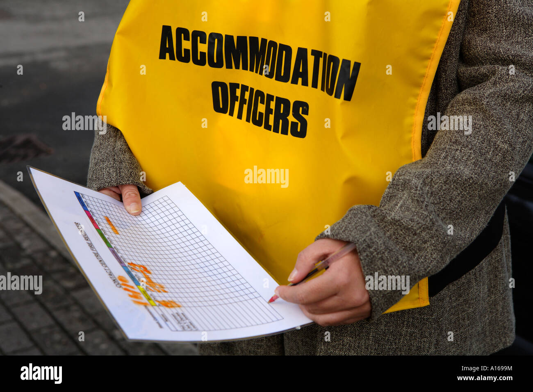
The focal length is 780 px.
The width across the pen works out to one centimetre.
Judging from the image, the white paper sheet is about thirty-two centimetres long.
